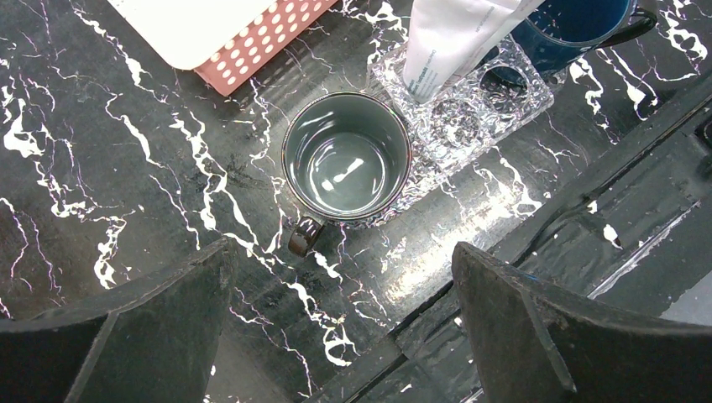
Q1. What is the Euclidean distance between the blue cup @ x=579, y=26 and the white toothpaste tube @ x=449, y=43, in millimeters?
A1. 195 mm

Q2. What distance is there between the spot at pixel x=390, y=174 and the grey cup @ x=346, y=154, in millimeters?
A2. 48 mm

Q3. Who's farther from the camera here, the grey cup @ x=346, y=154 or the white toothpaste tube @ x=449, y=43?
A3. the grey cup

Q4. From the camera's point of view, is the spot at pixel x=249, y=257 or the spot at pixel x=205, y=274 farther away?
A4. the spot at pixel x=249, y=257

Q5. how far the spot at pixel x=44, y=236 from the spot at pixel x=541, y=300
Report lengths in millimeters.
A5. 410 mm

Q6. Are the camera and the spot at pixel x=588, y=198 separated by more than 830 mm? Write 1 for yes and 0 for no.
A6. 0

